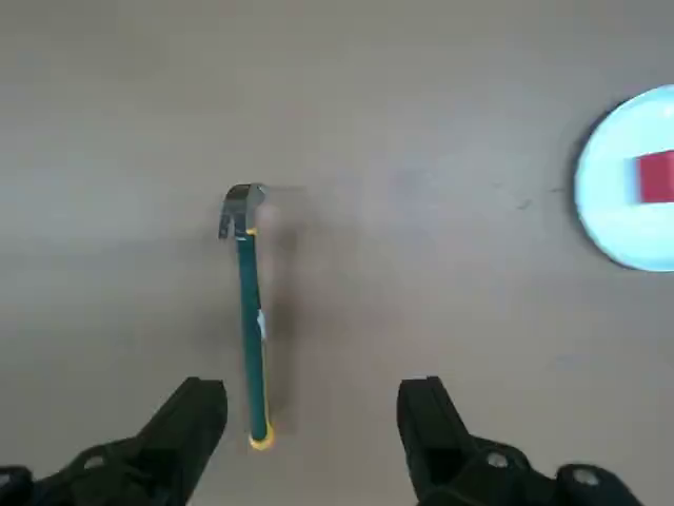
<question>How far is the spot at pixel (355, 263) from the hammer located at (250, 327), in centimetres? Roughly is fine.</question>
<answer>13 cm</answer>
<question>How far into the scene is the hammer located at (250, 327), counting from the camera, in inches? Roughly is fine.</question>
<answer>16 in</answer>
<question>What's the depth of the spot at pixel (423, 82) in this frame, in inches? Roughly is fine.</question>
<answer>16 in</answer>
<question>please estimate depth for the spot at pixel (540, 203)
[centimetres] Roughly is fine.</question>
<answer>43 cm</answer>
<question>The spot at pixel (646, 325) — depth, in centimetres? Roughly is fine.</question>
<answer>44 cm</answer>
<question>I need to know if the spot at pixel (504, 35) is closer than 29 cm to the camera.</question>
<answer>no</answer>
